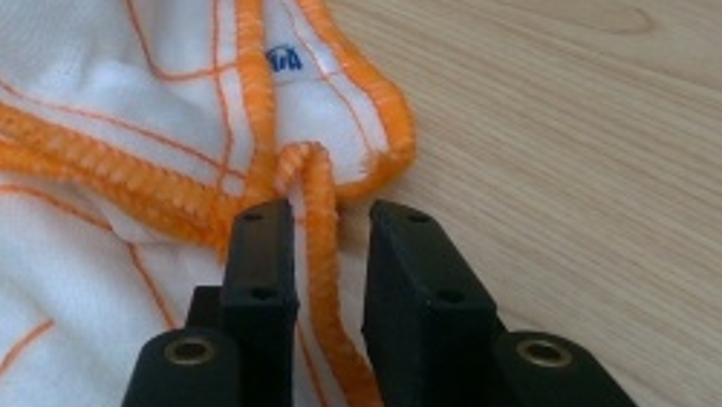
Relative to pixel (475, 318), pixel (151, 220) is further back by 38 mm.
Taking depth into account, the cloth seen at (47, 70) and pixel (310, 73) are 63 mm apart.
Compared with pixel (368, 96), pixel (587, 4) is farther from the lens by 29 mm.
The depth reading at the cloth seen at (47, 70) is 126 mm.
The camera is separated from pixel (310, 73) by 159 mm.
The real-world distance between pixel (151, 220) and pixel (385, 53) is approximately 83 mm.
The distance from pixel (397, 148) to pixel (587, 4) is 77 mm.
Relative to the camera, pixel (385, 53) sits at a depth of 168 mm.
